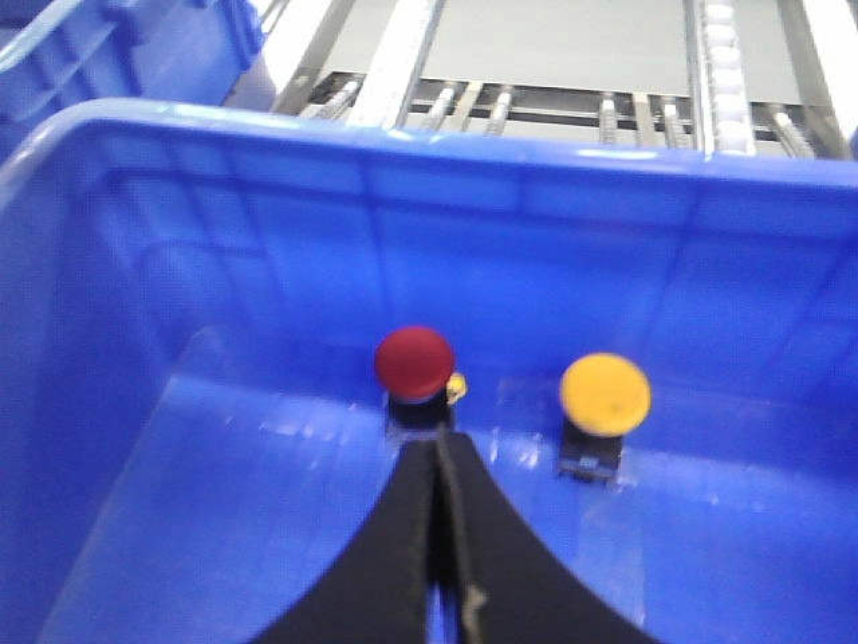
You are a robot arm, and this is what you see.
1. If the gripper drifted off the red button at pixel (416, 358) and ended up over the yellow cap at pixel (606, 396), which way did it drift, right or left?
right
2. If the yellow cap at pixel (606, 396) tows the red button at pixel (416, 358) behind it, which way is the pair heading in the image, left or right?
right
3. Which half of a mirrored copy of this photo contains the part of the bin at pixel (207, 275), right or left?
right
4. To spot the bin at pixel (207, 275) near the beginning of an edge-to-edge sweep of the photo, should the sweep begin at the left or right edge?
left
